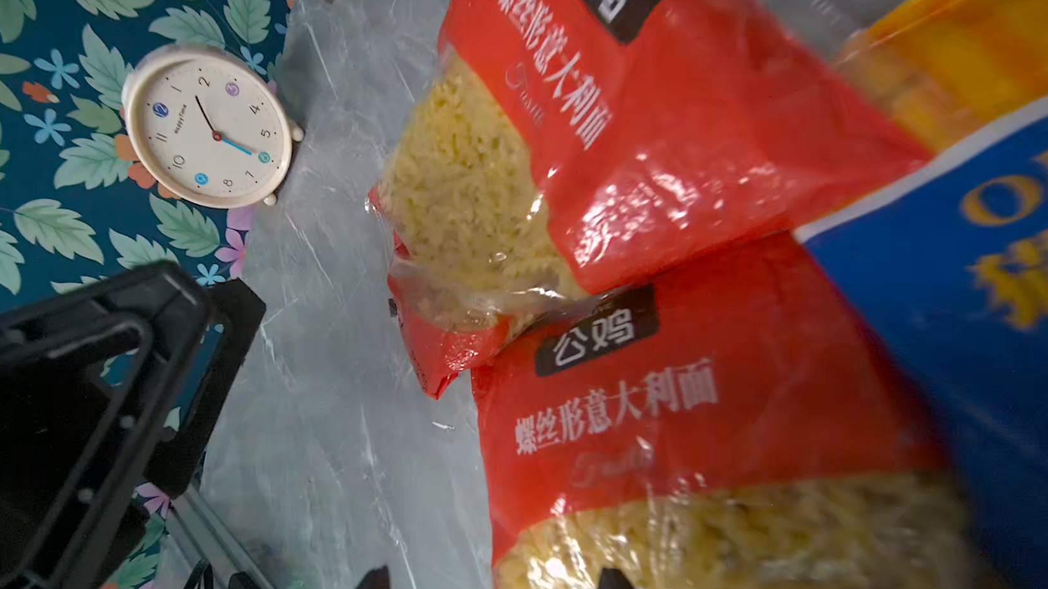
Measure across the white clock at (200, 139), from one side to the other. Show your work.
Real size ≈ 12.6 cm
Opposite edges: (177, 194), (236, 58)
Size in the image = √((236 - 177)² + (194 - 58)²) = 148 px
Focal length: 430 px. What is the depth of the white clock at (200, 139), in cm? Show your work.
Distance from the camera = focal length · real size / size in the image = 430 · 12.6 / 148 = 36.6 cm
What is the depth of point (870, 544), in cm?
9.8
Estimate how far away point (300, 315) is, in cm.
38.3
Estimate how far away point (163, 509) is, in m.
0.529
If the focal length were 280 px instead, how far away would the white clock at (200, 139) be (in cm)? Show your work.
Distance from the camera = focal length · real size / size in the image = 280 · 12.6 / 148 = 23.8 cm
